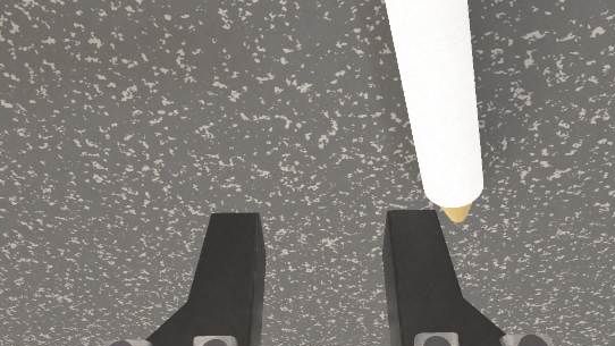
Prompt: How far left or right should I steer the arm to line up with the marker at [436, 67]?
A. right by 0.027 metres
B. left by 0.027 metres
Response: A.

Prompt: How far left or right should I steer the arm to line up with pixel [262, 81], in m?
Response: left by 0.016 metres

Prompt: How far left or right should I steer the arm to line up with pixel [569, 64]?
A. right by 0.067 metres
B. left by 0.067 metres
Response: A.

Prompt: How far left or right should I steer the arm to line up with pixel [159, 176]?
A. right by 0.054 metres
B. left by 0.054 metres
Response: B.

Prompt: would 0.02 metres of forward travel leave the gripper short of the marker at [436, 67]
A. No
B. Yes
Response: B.

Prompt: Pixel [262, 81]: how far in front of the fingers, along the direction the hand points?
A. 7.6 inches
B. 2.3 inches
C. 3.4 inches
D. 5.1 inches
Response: B.

